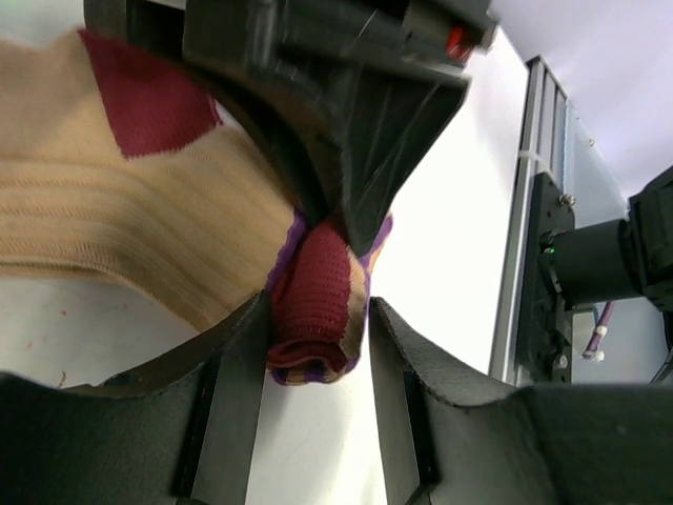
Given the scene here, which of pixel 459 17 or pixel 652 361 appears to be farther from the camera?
pixel 652 361

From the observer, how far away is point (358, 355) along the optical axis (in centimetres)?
14.5

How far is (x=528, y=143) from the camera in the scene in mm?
409

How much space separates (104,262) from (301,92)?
8.6 cm

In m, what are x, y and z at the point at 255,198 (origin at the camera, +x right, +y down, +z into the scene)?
(-0.032, -0.023, 0.163)

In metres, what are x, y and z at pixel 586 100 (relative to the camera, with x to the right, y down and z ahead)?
(0.321, -0.197, 0.519)

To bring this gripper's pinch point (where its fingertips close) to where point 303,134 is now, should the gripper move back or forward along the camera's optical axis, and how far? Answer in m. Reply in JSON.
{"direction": "back", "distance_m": 0.034}

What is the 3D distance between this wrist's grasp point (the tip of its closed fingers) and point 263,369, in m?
0.031

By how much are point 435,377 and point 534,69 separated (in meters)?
0.523

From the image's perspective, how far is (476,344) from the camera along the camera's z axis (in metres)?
0.270

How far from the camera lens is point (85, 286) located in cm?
13.2

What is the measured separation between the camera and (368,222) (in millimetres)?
161

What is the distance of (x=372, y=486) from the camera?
18.8 cm

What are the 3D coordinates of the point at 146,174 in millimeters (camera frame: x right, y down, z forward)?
(-66, -28, 143)

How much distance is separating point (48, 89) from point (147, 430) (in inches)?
5.16

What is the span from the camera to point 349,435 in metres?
0.187

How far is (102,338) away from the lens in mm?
132

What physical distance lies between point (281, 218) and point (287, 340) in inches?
2.09

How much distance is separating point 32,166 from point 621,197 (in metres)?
0.697

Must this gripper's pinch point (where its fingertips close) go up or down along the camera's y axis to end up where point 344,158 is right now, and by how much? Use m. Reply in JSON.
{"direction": "up", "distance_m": 0.045}

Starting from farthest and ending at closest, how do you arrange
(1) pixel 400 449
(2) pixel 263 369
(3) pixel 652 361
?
(3) pixel 652 361, (2) pixel 263 369, (1) pixel 400 449

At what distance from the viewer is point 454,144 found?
1.023 ft

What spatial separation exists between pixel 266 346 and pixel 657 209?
282mm

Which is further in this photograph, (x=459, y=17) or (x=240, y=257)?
(x=240, y=257)

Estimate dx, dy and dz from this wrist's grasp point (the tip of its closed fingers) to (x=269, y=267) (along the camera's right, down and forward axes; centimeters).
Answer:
(-2.0, -1.3, 1.3)

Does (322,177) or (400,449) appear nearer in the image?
(400,449)

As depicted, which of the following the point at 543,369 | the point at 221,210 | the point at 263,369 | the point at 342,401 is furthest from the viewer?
the point at 543,369
